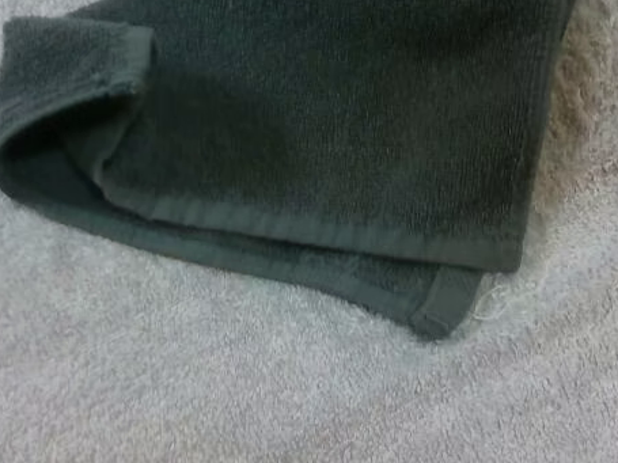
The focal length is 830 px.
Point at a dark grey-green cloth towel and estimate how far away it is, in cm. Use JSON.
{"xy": [310, 106], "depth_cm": 34.2}
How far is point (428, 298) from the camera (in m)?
0.33
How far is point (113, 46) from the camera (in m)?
0.34
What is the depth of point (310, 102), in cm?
34.2
